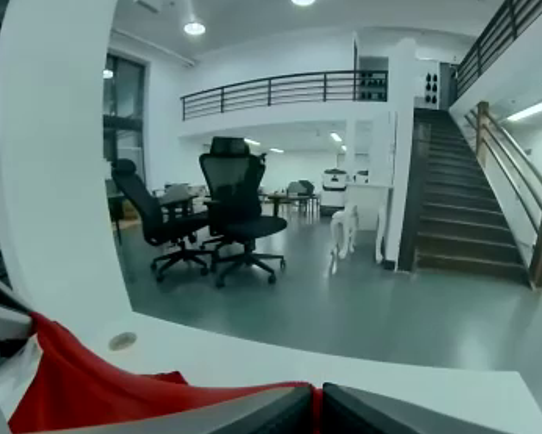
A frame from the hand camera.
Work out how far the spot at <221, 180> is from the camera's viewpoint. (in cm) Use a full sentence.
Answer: The estimated depth of the spot at <221, 180> from the camera is 201cm.
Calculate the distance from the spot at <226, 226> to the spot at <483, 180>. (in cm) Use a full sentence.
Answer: The spot at <226, 226> and the spot at <483, 180> sit about 334cm from each other.
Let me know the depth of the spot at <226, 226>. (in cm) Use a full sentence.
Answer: The camera sees the spot at <226, 226> at a depth of 172cm.
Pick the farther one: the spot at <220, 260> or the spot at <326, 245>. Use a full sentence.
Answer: Seen from the camera, of the spot at <220, 260> and the spot at <326, 245> the further one is the spot at <326, 245>.
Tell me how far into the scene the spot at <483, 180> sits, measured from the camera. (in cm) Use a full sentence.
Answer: From where the picture was taken, the spot at <483, 180> is about 249cm away.
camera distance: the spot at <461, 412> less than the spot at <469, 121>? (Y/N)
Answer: Y
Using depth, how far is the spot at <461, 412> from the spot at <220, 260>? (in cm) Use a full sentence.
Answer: Between the spot at <461, 412> and the spot at <220, 260>, the distance is 206cm.
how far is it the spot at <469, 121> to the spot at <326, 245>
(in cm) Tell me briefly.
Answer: Straight-line distance, the spot at <469, 121> to the spot at <326, 245>: 363cm.
